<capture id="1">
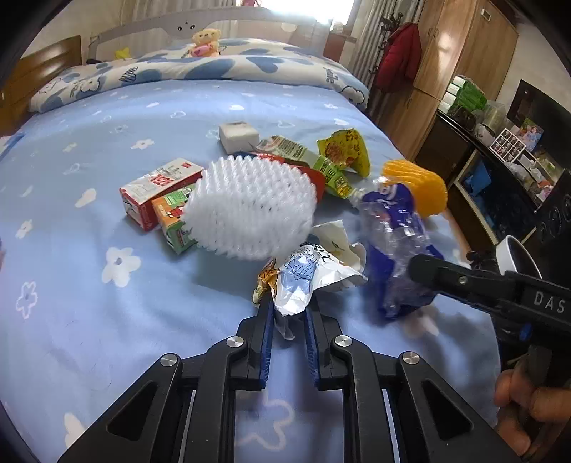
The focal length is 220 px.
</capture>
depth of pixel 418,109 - 1.22 m
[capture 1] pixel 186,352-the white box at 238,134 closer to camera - Pixel 186,352
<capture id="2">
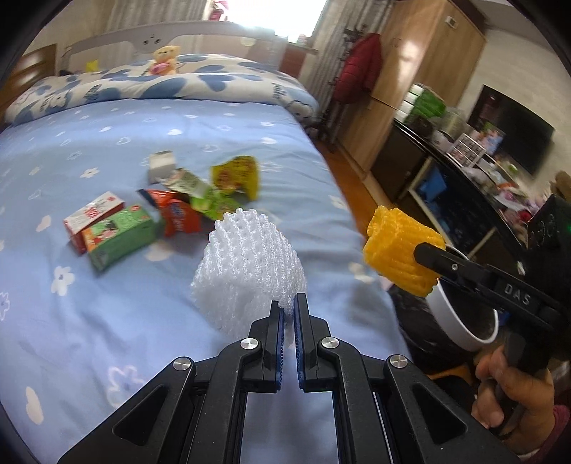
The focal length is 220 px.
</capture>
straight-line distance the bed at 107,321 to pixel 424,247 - 0.27 m
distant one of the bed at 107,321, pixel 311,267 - Pixel 311,267
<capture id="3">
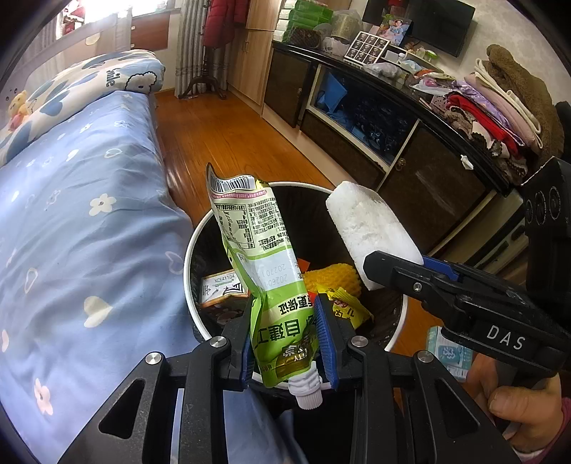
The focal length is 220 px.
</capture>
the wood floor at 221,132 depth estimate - 1.17 m
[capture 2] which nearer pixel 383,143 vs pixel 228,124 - Pixel 228,124
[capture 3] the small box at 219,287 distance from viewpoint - 0.18 m
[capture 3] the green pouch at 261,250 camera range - 0.12 m
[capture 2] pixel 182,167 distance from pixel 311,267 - 0.26 m
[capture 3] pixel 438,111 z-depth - 0.61 m
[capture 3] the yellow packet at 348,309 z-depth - 0.22 m
